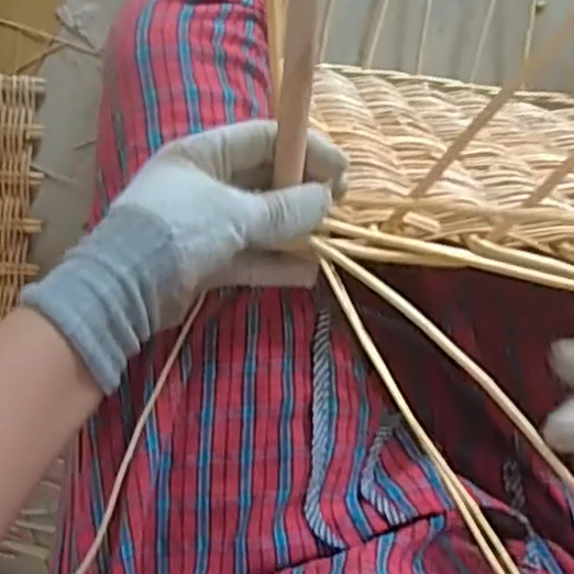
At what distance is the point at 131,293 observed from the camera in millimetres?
319

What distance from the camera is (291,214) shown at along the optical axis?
37.0cm

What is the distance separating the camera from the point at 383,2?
0.77 metres

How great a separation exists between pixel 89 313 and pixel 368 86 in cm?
47.9

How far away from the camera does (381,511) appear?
0.41m

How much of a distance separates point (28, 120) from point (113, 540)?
1.620ft

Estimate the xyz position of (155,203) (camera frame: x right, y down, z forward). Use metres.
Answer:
(-0.062, -0.038, 0.328)

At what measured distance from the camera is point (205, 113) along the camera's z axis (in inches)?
16.30

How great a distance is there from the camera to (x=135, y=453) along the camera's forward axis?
387 millimetres

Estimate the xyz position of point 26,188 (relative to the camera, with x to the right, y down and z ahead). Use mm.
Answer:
(-278, -105, 729)

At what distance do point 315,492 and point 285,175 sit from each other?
0.18 meters

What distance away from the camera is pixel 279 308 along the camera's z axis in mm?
426

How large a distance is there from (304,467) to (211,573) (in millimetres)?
79

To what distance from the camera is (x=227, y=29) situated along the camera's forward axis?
0.44 m

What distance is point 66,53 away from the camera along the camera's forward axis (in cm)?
73.1

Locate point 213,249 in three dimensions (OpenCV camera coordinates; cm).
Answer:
(-3.6, -1.7, 33.3)
